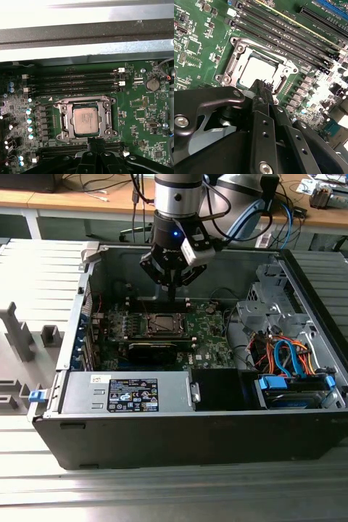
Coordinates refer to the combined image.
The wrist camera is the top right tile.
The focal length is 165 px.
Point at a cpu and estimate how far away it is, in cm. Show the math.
Location: (259, 70)
Opposite edges: (244, 69), (271, 81)
Span in pixels = √((271 - 244)² + (81 - 69)²) = 30 px
Physical span ≈ 4.2 cm
Depth = focal length × physical span / span in pixels = 165 × 4.2 / 30 = 23.1 cm
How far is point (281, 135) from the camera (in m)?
0.100
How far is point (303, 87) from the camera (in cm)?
23.8
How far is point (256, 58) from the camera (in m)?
0.218
